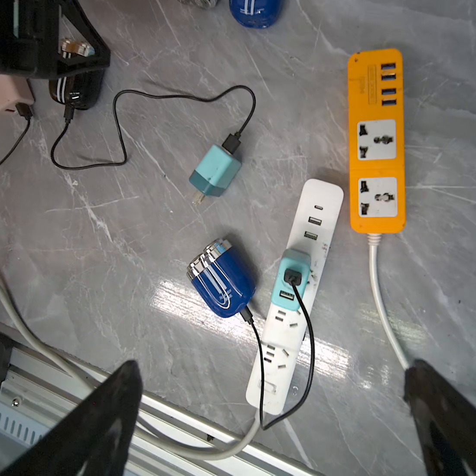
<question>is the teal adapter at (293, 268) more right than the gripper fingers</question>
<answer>yes</answer>
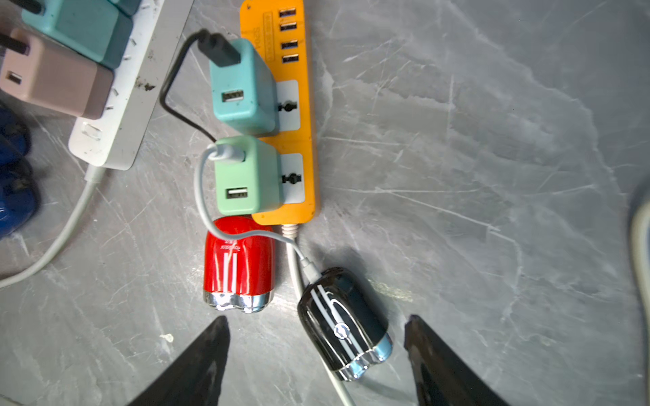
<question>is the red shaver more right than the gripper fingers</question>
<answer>no</answer>
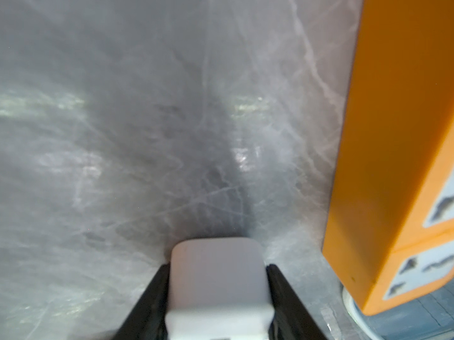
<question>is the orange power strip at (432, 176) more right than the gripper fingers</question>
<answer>yes</answer>
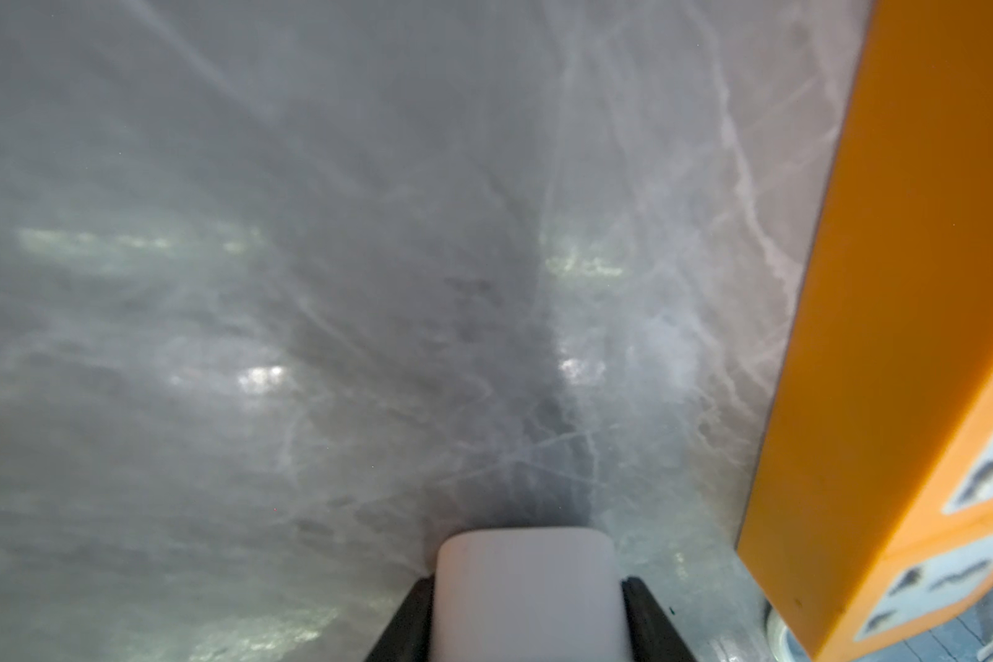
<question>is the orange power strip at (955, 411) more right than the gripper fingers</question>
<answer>yes</answer>
